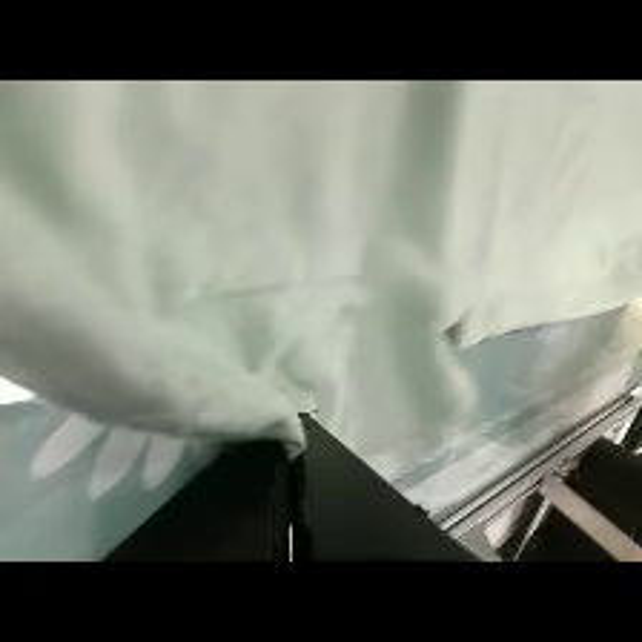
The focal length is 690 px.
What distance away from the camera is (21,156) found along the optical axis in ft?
0.428

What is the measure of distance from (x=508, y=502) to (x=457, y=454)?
0.145m

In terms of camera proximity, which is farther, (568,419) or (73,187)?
(568,419)

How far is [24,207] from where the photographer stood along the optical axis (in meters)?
0.136

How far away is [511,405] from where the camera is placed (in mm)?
444

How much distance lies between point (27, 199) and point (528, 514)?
22.95 inches

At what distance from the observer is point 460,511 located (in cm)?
46.2

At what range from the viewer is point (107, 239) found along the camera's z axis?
0.151m

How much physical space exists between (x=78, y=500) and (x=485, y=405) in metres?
0.277

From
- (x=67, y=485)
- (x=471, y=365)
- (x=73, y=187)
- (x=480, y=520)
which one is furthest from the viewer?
(x=480, y=520)

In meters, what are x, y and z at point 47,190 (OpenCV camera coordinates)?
(-0.050, -0.028, 0.137)

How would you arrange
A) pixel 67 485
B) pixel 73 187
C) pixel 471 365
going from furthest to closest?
pixel 471 365 > pixel 67 485 > pixel 73 187

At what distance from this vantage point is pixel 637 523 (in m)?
0.611

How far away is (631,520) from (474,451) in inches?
11.07

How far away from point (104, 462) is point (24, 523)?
0.025 m

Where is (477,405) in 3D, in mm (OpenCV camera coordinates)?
(102, 42, 394)

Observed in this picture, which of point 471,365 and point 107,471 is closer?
point 107,471

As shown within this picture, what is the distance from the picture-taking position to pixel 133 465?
19.7 cm

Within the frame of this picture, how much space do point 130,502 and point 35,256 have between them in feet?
0.304

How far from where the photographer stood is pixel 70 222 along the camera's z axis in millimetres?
143

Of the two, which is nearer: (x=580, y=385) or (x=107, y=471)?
(x=107, y=471)

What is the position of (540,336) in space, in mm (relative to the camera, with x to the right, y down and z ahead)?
(147, 3, 419)

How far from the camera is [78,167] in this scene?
0.137 meters
